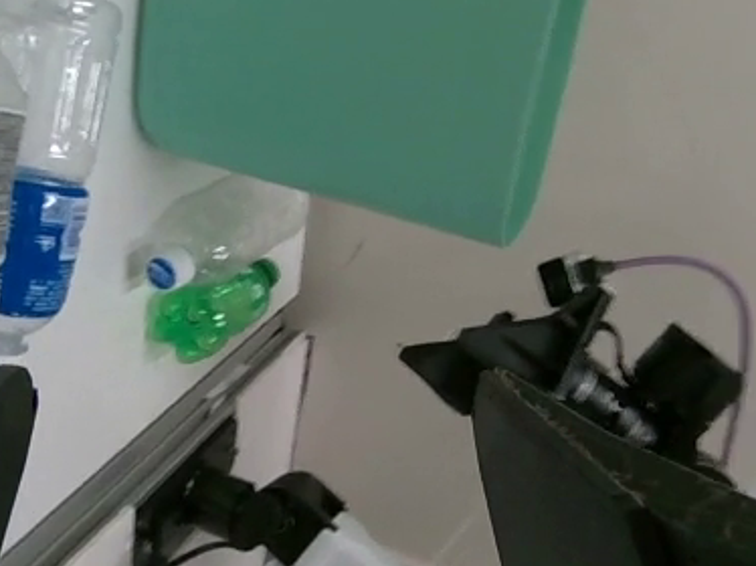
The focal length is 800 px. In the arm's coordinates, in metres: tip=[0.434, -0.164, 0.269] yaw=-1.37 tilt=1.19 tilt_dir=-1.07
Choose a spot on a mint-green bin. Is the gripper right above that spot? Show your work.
Mint-green bin: at (358, 45)
Spot straight below the gripper: left of the picture
Error right in the picture ~ 0.347 m
Error up in the picture ~ -0.046 m
Picture right, in the arm's axes = (cos(yaw), sin(yaw)) = (cos(-1.37), sin(-1.37)) = (0.199, -0.980)
Picture up, in the arm's axes = (-sin(yaw), cos(yaw)) = (0.980, 0.199)
Move = error right * picture right + error up * picture up = 0.347 * (0.199, -0.980) + (-0.046) * (0.980, 0.199) = (0.024, -0.349) m
Goal = tip + move = (0.434, -0.164) + (0.024, -0.349) = (0.458, -0.513) m
Distance to move = sqrt(0.024**2 + (-0.349)**2) = 0.350 m
Lined up (within 0.02 m)? 0.350 >= 0.02, so no
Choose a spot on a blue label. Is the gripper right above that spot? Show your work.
Blue label: at (47, 211)
Spot straight below the gripper: left of the picture
Error right in the picture ~ 0.176 m
Error up in the picture ~ -0.093 m
Picture right, in the arm's axes = (cos(yaw), sin(yaw)) = (cos(-1.37), sin(-1.37)) = (0.199, -0.980)
Picture up, in the arm's axes = (-sin(yaw), cos(yaw)) = (0.980, 0.199)
Move = error right * picture right + error up * picture up = 0.176 * (0.199, -0.980) + (-0.093) * (0.980, 0.199) = (-0.056, -0.191) m
Goal = tip + move = (0.434, -0.164) + (-0.056, -0.191) = (0.378, -0.355) m
Distance to move = sqrt((-0.056)**2 + (-0.191)**2) = 0.199 m
Lined up (within 0.02 m)? 0.199 >= 0.02, so no
